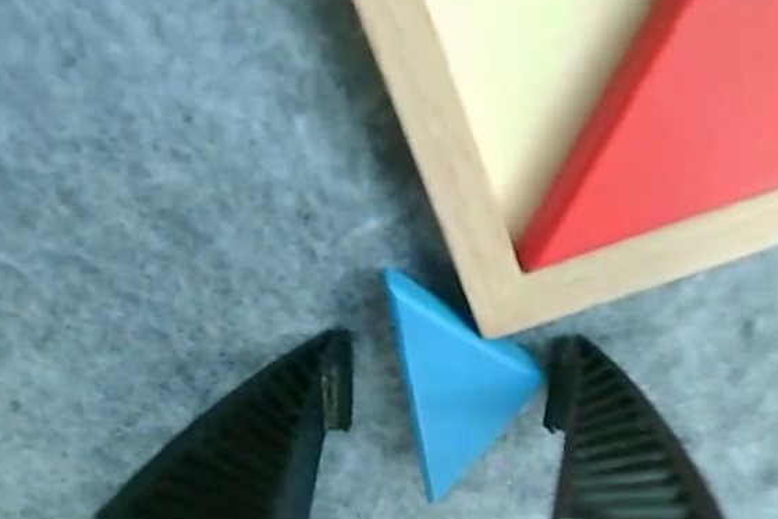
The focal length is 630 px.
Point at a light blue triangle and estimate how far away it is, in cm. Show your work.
Position in the image: (469, 381)
Endpoints: (406, 386), (535, 361)
Span in pixels = sqrt((535 - 406)^2 + (386 - 361)^2) = 131 px
Actual span: about 2.3 cm
Distance = focal length * actual span / span in pixels = 630 * 2.3 / 131 = 11.1 cm
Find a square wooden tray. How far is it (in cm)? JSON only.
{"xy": [503, 4], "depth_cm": 8.9}
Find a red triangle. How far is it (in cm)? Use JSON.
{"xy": [710, 120], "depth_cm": 8.8}
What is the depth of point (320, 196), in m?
0.104
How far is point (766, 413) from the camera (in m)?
0.121
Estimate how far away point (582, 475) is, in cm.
8.7
